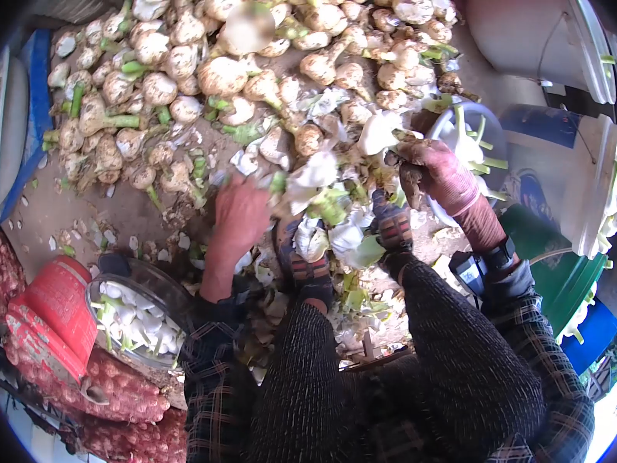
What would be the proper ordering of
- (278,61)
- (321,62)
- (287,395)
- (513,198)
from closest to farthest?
(287,395) → (321,62) → (278,61) → (513,198)

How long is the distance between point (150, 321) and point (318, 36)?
57.9 cm

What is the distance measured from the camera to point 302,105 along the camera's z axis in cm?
32.4

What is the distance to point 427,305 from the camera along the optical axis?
236 mm

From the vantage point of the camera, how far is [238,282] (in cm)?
32.6

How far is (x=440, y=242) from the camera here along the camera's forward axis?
1.684ft

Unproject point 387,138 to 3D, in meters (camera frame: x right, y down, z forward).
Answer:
(0.094, -0.112, 0.257)

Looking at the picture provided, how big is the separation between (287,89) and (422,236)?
42.0 centimetres

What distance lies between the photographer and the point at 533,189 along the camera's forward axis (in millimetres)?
307

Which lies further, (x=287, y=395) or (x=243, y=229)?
(x=243, y=229)

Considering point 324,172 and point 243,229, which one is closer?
point 243,229

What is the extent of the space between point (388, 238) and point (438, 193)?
161 mm

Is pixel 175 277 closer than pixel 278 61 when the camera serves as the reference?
No

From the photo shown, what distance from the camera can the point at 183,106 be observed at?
0.259 metres

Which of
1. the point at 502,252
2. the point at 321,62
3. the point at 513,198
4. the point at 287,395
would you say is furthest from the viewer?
the point at 513,198

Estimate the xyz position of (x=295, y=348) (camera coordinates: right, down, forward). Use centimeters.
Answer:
(-1.4, 12.1, 22.4)

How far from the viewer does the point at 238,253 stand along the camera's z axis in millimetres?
278

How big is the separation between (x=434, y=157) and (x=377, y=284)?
0.382 metres

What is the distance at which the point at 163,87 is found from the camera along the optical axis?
22.4cm

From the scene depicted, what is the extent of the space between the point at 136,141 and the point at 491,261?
20.99 inches

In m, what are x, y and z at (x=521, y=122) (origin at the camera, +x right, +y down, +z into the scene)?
(0.436, -0.227, 0.295)

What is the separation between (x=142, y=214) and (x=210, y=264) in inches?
8.96

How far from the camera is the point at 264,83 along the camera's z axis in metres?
0.255
